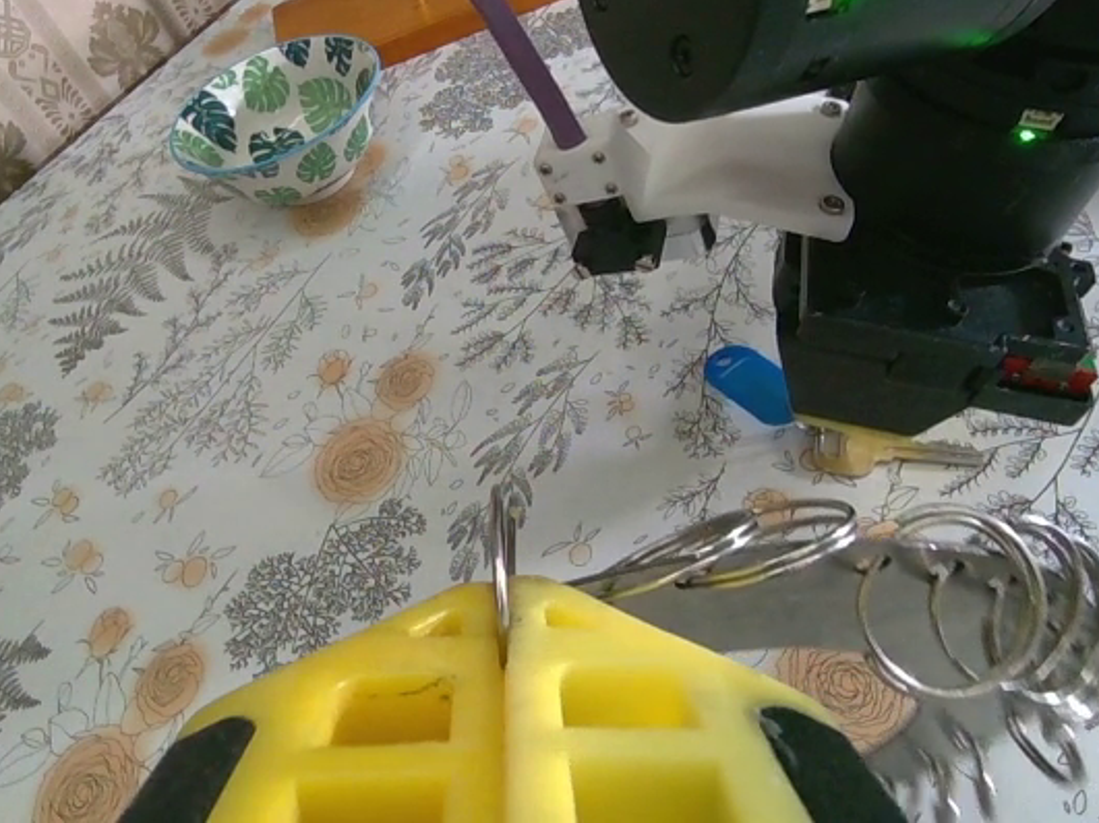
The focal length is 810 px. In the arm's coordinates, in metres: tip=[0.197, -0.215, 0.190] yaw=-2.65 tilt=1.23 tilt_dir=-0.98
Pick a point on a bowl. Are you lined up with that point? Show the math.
Bowl: pixel (280, 129)
Spot straight below the gripper: below the image
Error right in the image: about -0.174 m
Error up in the image: about 0.388 m
Image right, in the arm's axes = (cos(yaw), sin(yaw)) = (cos(-2.65), sin(-2.65)) = (-0.882, -0.472)
Image up, in the arm's axes = (-sin(yaw), cos(yaw)) = (0.472, -0.882)
Move = error right * image right + error up * image up = -0.174 * (-0.882, -0.472) + 0.388 * (0.472, -0.882) = (0.337, -0.260) m
Goal = tip + move = (0.197, -0.215) + (0.337, -0.260) = (0.534, -0.475) m
Length of the move = sqrt(0.337^2 + (-0.260)^2) = 0.426 m
Lined up (within 0.02 m)? 0.426 >= 0.02, so no
